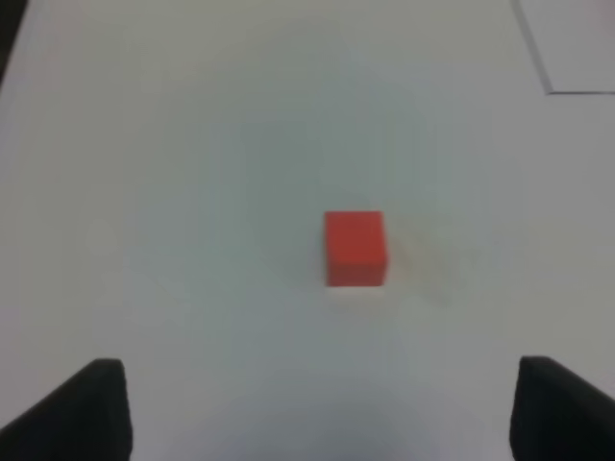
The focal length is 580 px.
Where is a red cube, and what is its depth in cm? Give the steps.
Position in the image: (356, 240)
Edge pixels: (356, 211), (356, 285)
Apparent size = 285 − 211 = 74 px
Physical size ≈ 5.2 cm
Depth = focal length × physical size / apparent size = 580 × 5.2 / 74 = 40.8 cm
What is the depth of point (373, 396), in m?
0.371
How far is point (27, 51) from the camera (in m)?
0.495
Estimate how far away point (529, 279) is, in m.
0.419
